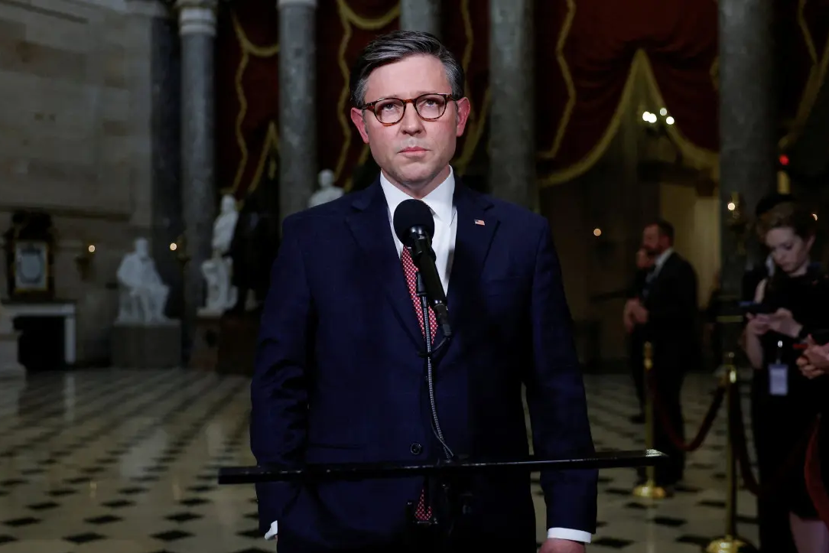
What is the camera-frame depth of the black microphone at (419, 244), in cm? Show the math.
Edge pixels: (422, 201), (444, 337)
True size across the view ≈ 23.2 cm
Size in pixels = √((444 − 422)² + (337 − 201)²) = 138 px
Focal length ≈ 960 px
Distance = focal length × true size / size in pixels = 960 × 23.2 / 138 = 161.4 cm
